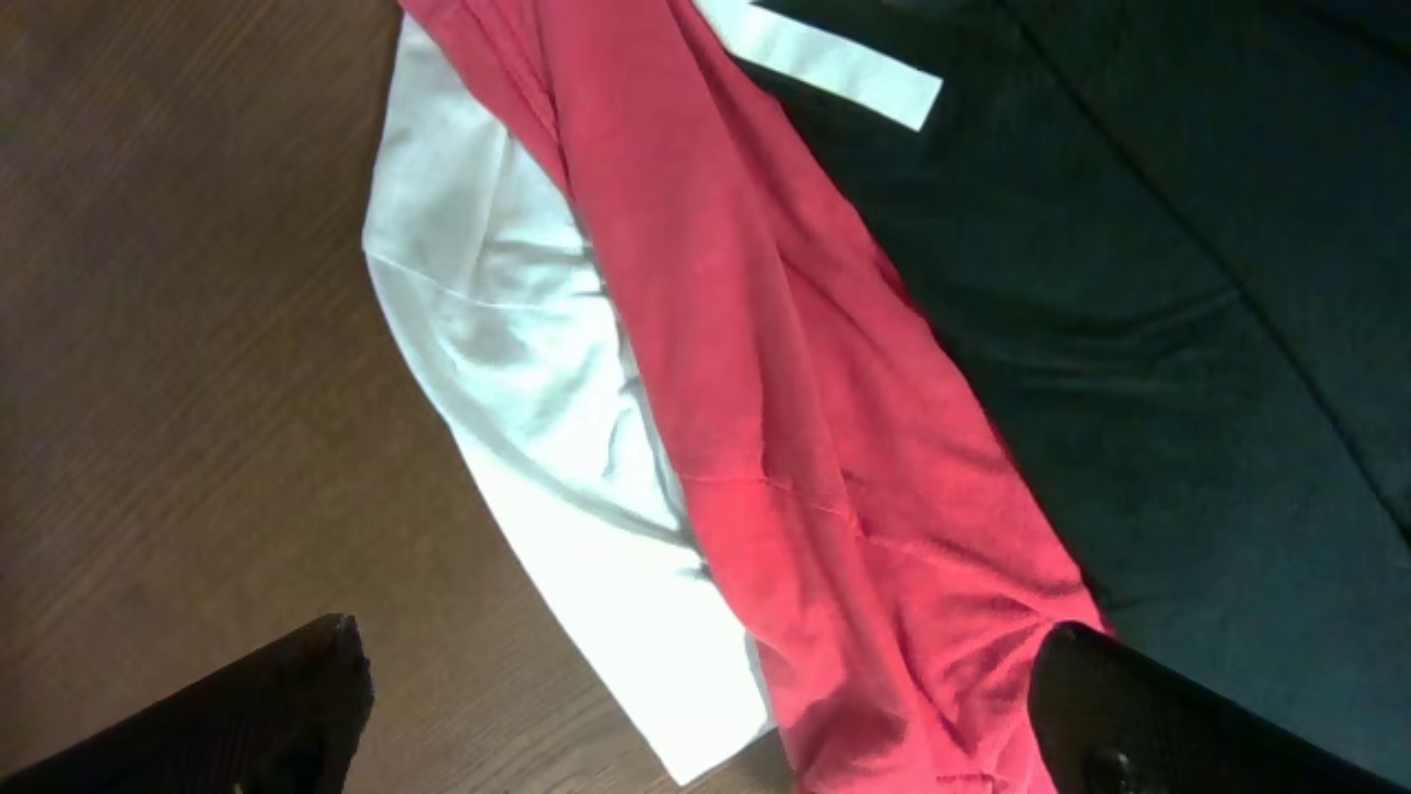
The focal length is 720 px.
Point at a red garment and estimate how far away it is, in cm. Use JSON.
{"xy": [894, 572], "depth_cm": 22.6}
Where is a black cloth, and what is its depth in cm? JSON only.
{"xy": [1134, 210], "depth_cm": 19.8}
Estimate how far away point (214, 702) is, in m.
0.067
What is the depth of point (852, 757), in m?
0.224
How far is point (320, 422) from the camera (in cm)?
25.7
